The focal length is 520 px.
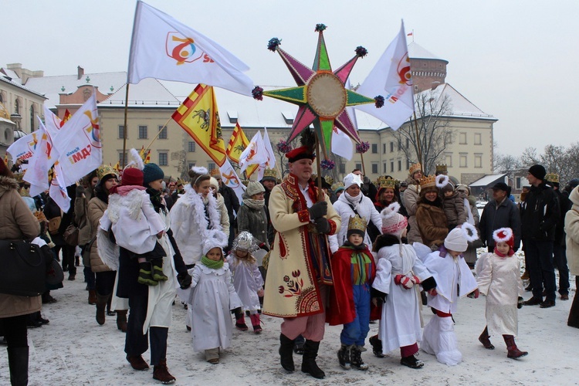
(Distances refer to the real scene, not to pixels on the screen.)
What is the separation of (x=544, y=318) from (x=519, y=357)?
217cm

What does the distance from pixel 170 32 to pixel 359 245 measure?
3.63 metres

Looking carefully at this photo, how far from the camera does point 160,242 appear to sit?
4934 mm

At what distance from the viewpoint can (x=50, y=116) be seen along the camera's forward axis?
10.0 m

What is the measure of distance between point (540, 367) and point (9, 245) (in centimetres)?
499

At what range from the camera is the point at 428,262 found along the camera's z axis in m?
5.69

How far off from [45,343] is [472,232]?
509cm

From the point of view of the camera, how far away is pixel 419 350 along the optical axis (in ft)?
19.1

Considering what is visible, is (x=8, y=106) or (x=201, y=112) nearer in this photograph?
(x=201, y=112)

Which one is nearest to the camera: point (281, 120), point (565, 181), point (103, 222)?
point (103, 222)

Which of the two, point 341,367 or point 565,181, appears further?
point 565,181

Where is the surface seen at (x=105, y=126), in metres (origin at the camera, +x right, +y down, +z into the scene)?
(-23.46, -8.51, 66.06)

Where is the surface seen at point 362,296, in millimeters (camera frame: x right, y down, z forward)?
(732, 1034, 5203)

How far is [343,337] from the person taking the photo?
517 cm

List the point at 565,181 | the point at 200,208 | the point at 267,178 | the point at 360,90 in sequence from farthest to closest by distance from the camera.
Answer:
the point at 565,181 > the point at 267,178 > the point at 360,90 > the point at 200,208

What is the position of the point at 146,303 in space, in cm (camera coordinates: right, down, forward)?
(-135, 104, 489)

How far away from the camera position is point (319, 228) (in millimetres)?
4824

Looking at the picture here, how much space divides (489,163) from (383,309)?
72.7 meters

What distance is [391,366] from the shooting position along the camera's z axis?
5262 mm

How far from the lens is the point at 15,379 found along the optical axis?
4.19 metres

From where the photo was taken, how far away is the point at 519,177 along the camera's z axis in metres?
67.5

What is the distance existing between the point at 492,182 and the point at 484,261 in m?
65.6

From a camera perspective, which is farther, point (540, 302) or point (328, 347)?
point (540, 302)
